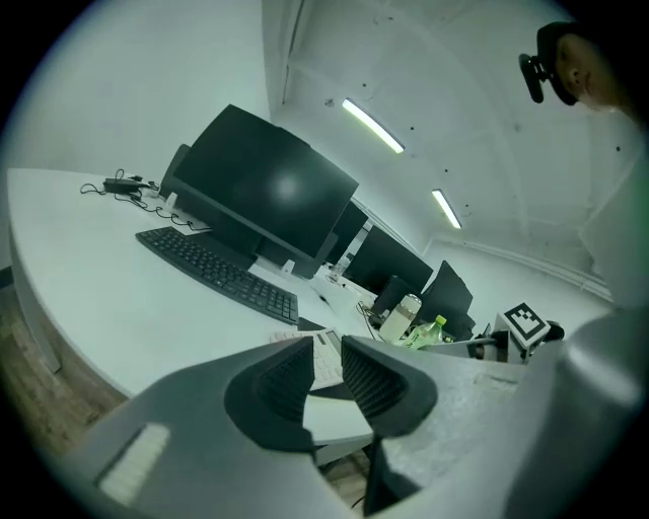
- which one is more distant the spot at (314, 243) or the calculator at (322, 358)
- The spot at (314, 243).
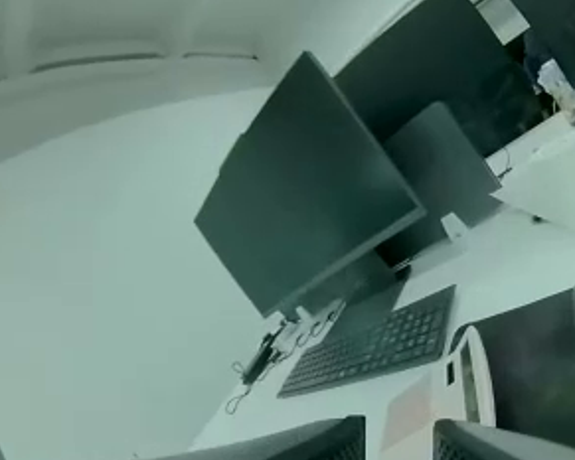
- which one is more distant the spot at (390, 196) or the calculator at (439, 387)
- The spot at (390, 196).
